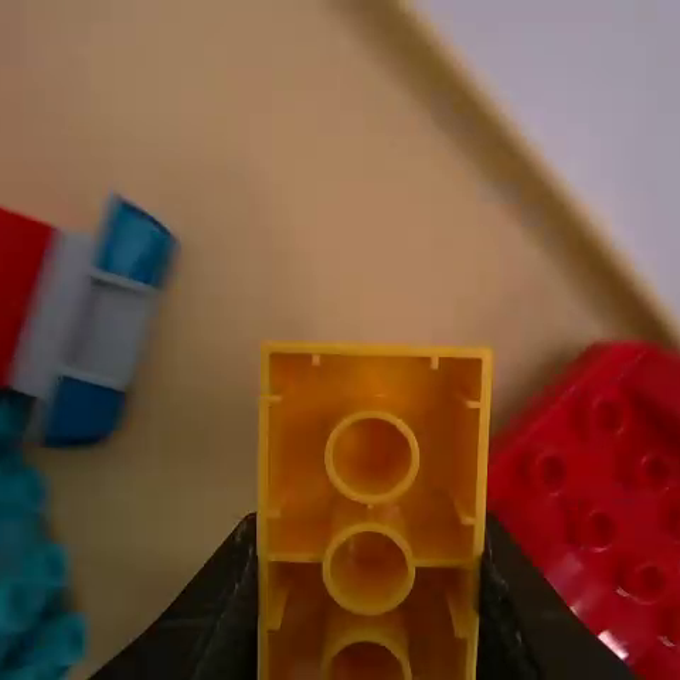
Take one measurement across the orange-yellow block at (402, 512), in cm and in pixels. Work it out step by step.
Real span ≈ 3.1 cm
Edge pixels: (259, 511), (483, 514)
Span in pixels = √((483 − 259)² + (514 − 511)²) = 224 px
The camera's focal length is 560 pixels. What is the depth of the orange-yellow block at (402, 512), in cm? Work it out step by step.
Depth = focal length × real span / span in pixels = 560 × 3.1 / 224 = 7.8 cm
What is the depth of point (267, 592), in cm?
7.7
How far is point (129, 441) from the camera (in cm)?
12.2
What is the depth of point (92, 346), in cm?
10.6
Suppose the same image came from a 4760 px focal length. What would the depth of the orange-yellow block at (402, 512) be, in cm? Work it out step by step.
Depth = focal length × real span / span in pixels = 4760 × 3.1 / 224 = 65.9 cm
